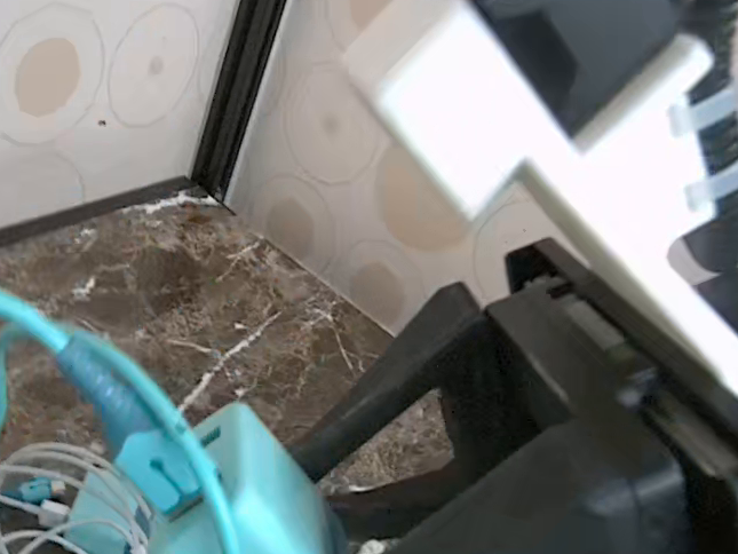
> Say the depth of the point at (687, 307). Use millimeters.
143 mm
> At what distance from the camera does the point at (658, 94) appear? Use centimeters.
13 cm
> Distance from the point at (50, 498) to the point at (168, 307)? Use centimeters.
20 cm
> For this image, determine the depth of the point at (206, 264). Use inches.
25 in
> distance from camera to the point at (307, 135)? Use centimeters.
76 cm
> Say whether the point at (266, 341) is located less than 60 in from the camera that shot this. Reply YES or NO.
YES
